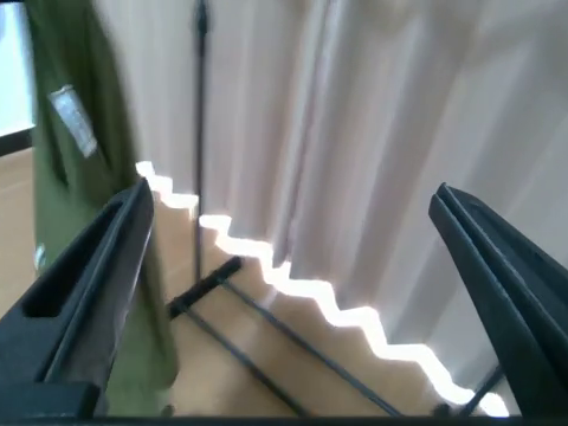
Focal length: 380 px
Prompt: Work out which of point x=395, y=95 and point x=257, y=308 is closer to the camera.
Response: point x=395, y=95

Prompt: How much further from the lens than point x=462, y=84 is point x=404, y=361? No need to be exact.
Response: 325 millimeters

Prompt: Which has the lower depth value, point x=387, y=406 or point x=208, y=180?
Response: point x=387, y=406

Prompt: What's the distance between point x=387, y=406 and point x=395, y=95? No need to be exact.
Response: 722 millimeters

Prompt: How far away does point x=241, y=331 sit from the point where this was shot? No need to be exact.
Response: 1069 millimeters

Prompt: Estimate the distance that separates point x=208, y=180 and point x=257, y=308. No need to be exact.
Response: 447 millimeters

